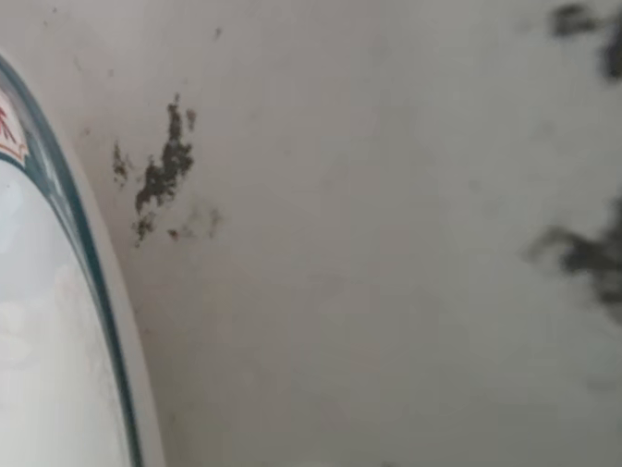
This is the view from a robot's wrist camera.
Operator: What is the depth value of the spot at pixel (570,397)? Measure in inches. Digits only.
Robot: 3.4
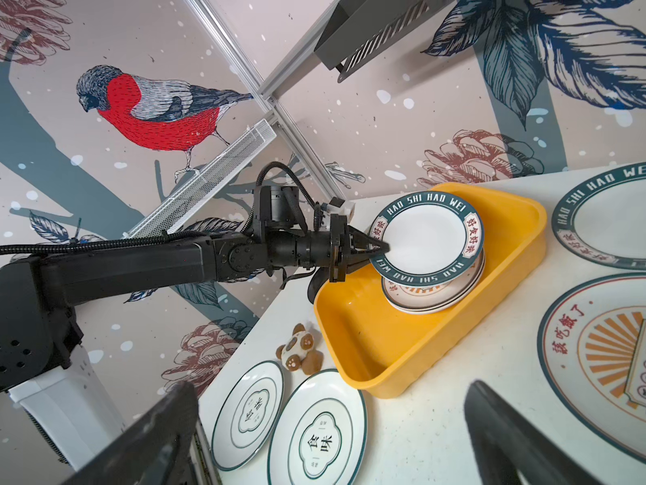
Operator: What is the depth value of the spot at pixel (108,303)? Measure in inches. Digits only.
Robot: 25.5
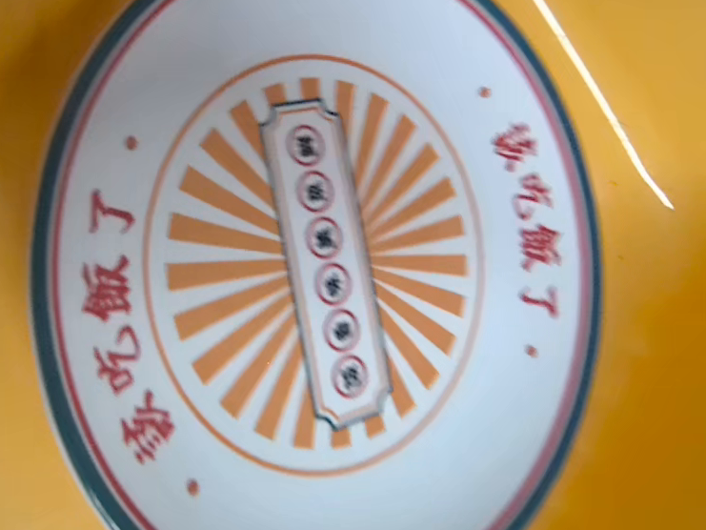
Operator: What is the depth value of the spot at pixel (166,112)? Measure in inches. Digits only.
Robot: 6.2
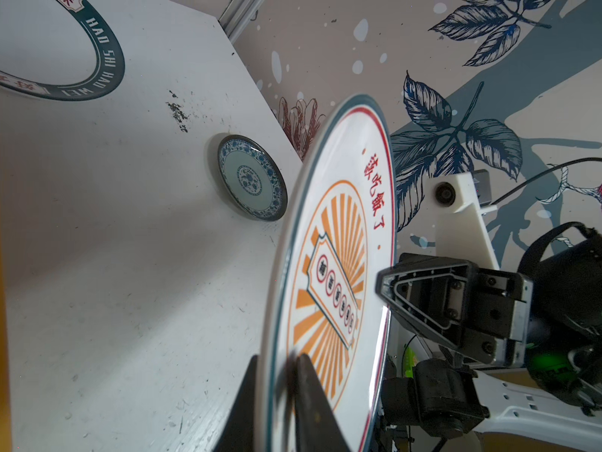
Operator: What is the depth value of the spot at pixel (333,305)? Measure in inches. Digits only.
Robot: 5.2
